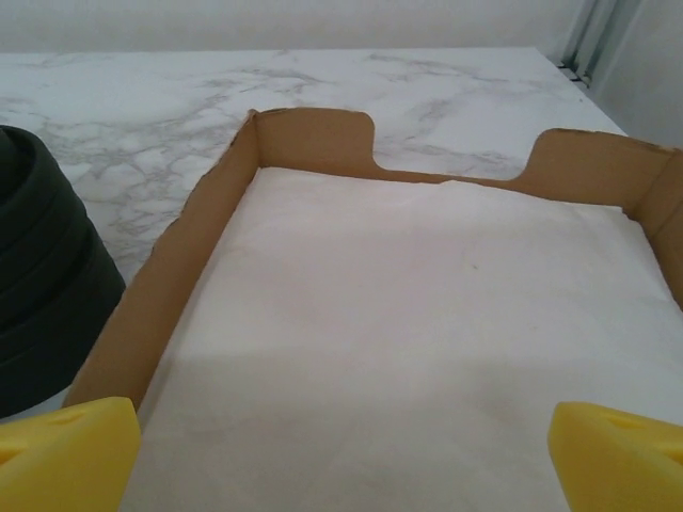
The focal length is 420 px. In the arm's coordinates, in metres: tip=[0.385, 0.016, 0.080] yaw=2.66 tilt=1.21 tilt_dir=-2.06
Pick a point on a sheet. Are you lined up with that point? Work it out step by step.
Sheet: at (382, 338)
Where the gripper would land if lowered vertically: (340, 481)
Error right in the picture ≈ 0.015 m
Error up in the picture ≈ 0.049 m
Picture right, in the arm's axes = (cos(yaw), sin(yaw)) = (cos(2.66), sin(2.66)) = (-0.886, 0.463)
Picture up, in the arm's axes = (-sin(yaw), cos(yaw)) = (-0.463, -0.886)
Move = error right · picture right + error up · picture up = 0.015 · (-0.886, 0.463) + 0.049 · (-0.463, -0.886) = (-0.036, -0.036) m
New position = tip + move = (0.385, 0.016) + (-0.036, -0.036) = (0.349, -0.020) m
Distance to move = √((-0.036)² + (-0.036)²) = 0.051 m
Lined up (within 0.02 m)? 0.051 ≥ 0.02, so no
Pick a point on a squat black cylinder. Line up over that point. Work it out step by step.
Squat black cylinder: at (62, 285)
Where the gripper would land if lowered vertically: (340, 481)
Error right in the picture ≈ -0.101 m
Error up in the picture ≈ 0.057 m
Picture right, in the arm's axes = (cos(yaw), sin(yaw)) = (cos(2.66), sin(2.66)) = (-0.886, 0.463)
Picture up, in the arm's axes = (-sin(yaw), cos(yaw)) = (-0.463, -0.886)
Move = error right · picture right + error up · picture up = -0.101 · (-0.886, 0.463) + 0.057 · (-0.463, -0.886) = (0.063, -0.097) m
New position = tip + move = (0.385, 0.016) + (0.063, -0.097) = (0.448, -0.081) m
Distance to move = √(0.063² + (-0.097)²) = 0.116 m
Lined up before moving (within 0.02 m)? 0.116 ≥ 0.02, so no
